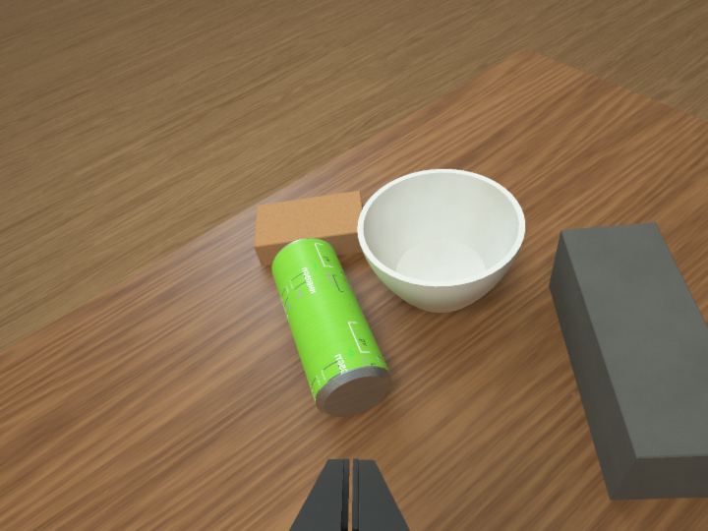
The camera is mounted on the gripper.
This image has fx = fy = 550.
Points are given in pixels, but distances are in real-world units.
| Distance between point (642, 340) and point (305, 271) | 0.22 meters |
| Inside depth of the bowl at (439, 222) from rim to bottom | 0.06 meters |
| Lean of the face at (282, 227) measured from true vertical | 90° |
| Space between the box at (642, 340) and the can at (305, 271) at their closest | 0.12 meters |
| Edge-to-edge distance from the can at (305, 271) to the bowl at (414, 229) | 0.02 meters |
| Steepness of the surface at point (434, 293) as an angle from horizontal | 79° |
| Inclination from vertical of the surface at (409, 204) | 18° |
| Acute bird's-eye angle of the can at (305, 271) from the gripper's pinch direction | 70° |
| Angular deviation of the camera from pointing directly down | 42° |
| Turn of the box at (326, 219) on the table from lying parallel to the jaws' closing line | 5° |
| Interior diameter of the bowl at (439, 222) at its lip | 0.11 meters |
